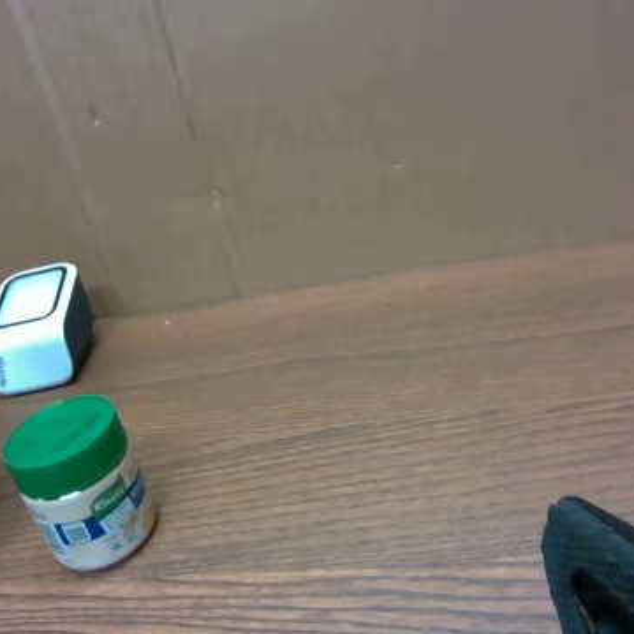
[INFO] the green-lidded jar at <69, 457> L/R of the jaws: left
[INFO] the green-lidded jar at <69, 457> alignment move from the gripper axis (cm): 10.9 left, 12.3 down
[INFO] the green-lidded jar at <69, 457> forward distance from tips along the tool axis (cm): 17.1
